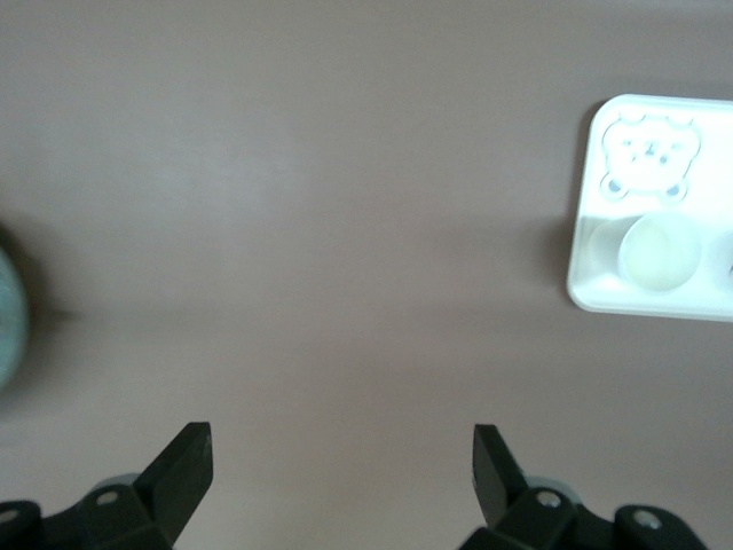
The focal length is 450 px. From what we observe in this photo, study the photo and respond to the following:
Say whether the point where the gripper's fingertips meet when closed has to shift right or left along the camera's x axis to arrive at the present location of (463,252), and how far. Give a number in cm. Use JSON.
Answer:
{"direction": "right", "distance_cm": 11.1}

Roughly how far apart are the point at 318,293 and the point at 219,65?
10.10 inches

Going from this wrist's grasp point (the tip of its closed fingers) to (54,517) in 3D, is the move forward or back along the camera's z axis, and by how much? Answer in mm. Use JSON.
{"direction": "back", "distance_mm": 59}

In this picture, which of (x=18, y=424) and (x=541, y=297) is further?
(x=18, y=424)

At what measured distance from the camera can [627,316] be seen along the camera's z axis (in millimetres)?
491

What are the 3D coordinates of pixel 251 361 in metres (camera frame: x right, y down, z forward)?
(-0.135, 0.093, 0.503)

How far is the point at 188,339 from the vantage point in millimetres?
500

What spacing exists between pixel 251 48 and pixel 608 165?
38.7cm

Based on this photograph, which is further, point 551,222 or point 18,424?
point 18,424

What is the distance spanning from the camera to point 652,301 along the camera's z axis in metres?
0.480

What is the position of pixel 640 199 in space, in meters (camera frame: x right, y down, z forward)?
(0.286, -0.085, 0.466)

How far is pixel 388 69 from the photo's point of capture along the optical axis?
0.449 meters

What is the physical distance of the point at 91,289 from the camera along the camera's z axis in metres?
0.491

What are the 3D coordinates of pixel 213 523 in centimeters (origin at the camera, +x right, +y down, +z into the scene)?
(-19.2, 29.8, 54.0)

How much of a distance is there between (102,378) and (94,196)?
8.16 inches

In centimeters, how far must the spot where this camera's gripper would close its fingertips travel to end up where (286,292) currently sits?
33.9

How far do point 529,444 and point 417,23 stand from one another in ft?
1.562

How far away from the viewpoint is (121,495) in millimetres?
105

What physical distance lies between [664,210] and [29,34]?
68.1 centimetres

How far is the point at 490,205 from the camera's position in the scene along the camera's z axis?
47.2 cm

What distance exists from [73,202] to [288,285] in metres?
0.247

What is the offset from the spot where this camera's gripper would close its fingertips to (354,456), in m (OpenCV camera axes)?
(-0.008, 0.146, 0.358)

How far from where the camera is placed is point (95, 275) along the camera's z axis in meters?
0.489

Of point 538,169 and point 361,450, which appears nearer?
point 538,169

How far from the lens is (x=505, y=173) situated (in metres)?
0.466
